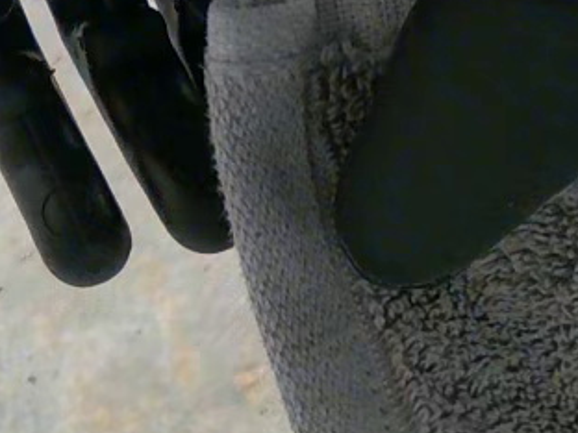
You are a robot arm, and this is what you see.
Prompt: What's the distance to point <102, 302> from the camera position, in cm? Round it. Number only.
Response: 69

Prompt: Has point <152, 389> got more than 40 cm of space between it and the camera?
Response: Yes

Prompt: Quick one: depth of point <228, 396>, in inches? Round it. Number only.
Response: 27

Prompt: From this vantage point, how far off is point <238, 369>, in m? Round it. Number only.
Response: 0.68

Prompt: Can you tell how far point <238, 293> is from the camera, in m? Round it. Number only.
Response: 0.71

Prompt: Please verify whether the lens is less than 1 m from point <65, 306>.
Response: Yes

